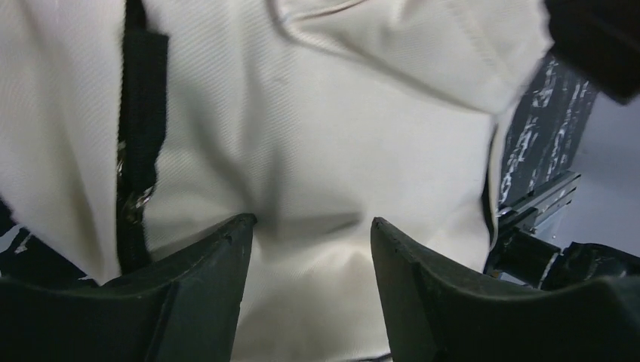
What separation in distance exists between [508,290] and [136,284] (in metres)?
0.078

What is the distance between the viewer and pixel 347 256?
0.175 m

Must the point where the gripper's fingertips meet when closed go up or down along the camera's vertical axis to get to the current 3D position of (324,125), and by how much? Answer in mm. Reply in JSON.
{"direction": "up", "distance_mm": 40}

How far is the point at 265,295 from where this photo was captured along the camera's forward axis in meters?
0.158

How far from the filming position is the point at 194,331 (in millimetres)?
81

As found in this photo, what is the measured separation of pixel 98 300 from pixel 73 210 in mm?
68

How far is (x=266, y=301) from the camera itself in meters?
0.159

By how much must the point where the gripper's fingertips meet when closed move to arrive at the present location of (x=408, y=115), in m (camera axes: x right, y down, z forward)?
(0.046, -0.050, 0.003)

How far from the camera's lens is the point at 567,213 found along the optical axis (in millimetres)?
646

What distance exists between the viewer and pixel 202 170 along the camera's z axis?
116 mm

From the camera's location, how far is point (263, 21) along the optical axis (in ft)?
0.318

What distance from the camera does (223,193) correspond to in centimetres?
12.5

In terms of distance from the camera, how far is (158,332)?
0.062 metres

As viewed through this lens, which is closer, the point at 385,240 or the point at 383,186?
the point at 385,240

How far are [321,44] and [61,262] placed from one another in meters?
0.129

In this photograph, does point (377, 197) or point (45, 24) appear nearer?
point (45, 24)

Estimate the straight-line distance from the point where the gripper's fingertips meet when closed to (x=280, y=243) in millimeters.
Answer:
17

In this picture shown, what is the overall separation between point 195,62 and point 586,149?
2.372 feet

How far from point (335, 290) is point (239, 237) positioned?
74mm

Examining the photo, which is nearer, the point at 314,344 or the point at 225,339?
the point at 225,339

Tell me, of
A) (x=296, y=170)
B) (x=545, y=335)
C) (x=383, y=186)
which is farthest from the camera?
(x=383, y=186)

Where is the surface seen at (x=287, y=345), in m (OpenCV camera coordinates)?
(-0.014, 0.083, 0.167)

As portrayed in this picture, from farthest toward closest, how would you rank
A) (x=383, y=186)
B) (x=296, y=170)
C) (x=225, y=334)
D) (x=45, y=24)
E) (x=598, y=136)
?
(x=598, y=136) → (x=383, y=186) → (x=296, y=170) → (x=225, y=334) → (x=45, y=24)

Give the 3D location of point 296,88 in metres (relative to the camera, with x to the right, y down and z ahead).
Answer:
(-0.006, -0.033, 0.112)

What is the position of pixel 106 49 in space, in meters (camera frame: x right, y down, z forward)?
(-0.052, -0.034, 0.080)

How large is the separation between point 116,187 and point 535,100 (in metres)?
0.426

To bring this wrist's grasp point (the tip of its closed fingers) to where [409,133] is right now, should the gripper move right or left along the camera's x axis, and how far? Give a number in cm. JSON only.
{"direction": "right", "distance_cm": 4.9}
